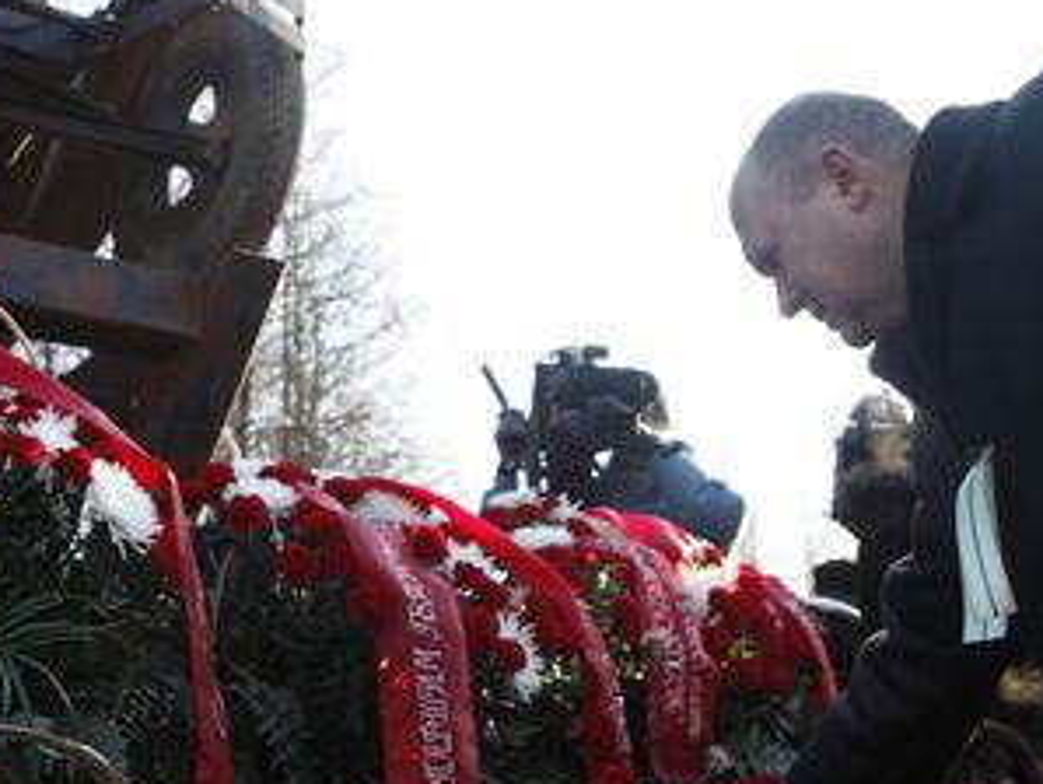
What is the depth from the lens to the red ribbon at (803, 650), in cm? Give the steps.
Edge pixels: (759, 570), (827, 708)
Physical size across the view ≈ 29.6 cm
Size in the image = √((827 - 759)² + (708 - 570)²) = 154 px
Focal length ≈ 1670 px
Distance = focal length · physical size / size in the image = 1670 · 29.6 / 154 = 321.0 cm
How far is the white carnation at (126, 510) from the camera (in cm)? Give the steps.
Edge pixels: (82, 501), (162, 526)
Physical size across the view ≈ 11.7 cm
Size in the image = √((162 - 82)² + (526 - 501)²) = 84 px
Distance = focal length · physical size / size in the image = 1670 · 11.7 / 84 = 232.6 cm
